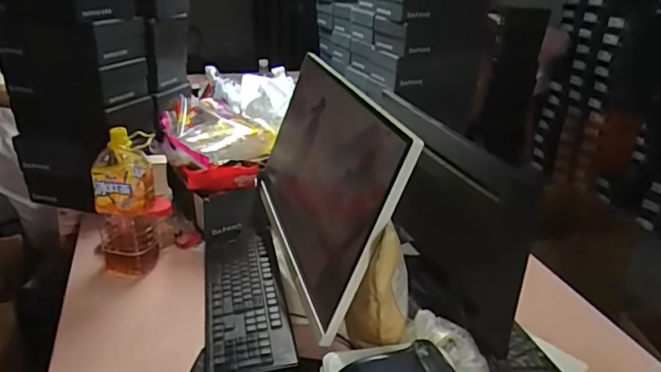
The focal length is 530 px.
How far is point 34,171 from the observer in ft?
3.85

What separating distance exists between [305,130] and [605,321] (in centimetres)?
75.5

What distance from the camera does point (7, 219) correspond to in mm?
1774

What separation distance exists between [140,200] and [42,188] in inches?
14.77

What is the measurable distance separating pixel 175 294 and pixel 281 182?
34.5 centimetres

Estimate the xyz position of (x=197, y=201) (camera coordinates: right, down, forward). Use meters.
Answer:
(-0.293, 0.033, 1.158)

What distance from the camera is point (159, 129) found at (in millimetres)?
1221

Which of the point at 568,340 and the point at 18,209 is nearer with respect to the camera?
the point at 568,340

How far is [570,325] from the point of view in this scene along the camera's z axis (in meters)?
1.11

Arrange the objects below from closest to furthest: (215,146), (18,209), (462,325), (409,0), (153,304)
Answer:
(462,325), (153,304), (215,146), (409,0), (18,209)

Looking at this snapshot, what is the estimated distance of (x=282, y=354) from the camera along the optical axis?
33.58 inches

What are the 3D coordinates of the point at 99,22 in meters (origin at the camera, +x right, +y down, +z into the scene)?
(-0.442, -0.314, 1.011)

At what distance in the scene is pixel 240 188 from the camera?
3.782 feet

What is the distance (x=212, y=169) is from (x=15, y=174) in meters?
0.80

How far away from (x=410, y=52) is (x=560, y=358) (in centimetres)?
96.9

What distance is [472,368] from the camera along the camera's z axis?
814 millimetres

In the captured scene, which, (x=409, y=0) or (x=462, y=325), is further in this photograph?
(x=409, y=0)

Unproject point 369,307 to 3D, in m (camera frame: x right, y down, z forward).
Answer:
(0.059, 0.187, 0.809)

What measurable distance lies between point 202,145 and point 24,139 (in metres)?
0.38

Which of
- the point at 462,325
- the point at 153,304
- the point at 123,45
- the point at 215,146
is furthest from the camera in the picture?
the point at 215,146

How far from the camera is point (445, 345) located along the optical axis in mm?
802

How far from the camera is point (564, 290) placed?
1.09 meters

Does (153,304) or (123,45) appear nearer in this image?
(153,304)
